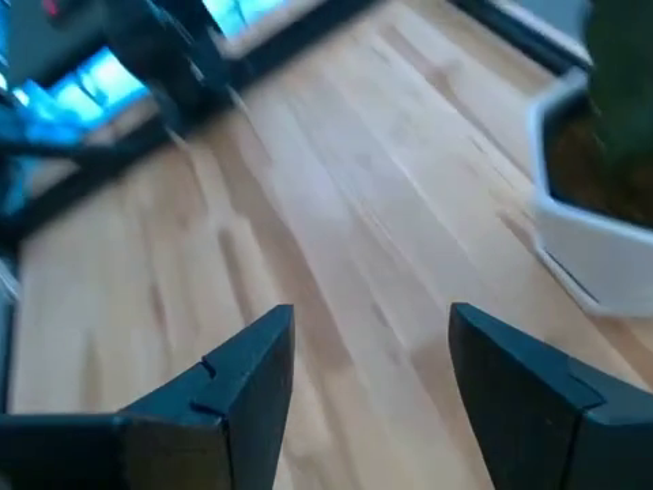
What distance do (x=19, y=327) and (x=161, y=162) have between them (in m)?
0.296

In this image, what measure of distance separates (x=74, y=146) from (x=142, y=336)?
0.318 metres

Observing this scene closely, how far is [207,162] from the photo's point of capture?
24.14 inches

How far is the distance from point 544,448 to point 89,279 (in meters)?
0.633

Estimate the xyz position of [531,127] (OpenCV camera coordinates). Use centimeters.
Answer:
(12.6, -7.2, 26.8)

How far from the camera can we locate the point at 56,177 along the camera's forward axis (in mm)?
725

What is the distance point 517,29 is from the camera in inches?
19.23

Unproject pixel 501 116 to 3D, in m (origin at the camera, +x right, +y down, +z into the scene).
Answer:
(0.180, -0.133, 0.451)

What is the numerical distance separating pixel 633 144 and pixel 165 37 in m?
0.554

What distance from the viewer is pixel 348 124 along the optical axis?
1.761ft

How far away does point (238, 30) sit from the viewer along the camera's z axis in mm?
724

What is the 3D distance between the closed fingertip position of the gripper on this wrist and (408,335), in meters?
0.282

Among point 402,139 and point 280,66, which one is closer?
point 402,139

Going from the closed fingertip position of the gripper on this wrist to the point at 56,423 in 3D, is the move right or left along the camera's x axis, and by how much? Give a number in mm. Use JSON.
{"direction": "left", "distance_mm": 35}

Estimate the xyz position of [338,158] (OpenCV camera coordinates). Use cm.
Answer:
(1.4, -10.1, 51.7)

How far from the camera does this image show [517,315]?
1.149 ft

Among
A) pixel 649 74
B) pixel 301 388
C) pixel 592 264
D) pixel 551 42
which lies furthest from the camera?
pixel 551 42

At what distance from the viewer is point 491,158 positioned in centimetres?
43.1

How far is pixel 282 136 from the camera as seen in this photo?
57.6 centimetres

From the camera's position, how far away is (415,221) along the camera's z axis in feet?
1.419

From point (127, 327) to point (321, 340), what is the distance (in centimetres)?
25.4

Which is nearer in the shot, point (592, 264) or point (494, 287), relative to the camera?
point (592, 264)

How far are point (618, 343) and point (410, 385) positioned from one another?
0.511ft

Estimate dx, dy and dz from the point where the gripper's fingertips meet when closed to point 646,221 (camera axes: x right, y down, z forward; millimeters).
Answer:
(152, -31, 114)

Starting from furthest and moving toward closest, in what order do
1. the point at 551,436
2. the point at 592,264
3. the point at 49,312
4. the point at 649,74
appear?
the point at 49,312 → the point at 592,264 → the point at 649,74 → the point at 551,436

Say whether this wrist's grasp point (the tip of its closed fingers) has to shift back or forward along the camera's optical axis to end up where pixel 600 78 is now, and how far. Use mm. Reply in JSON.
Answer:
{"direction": "forward", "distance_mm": 103}

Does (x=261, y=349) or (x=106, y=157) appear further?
(x=106, y=157)
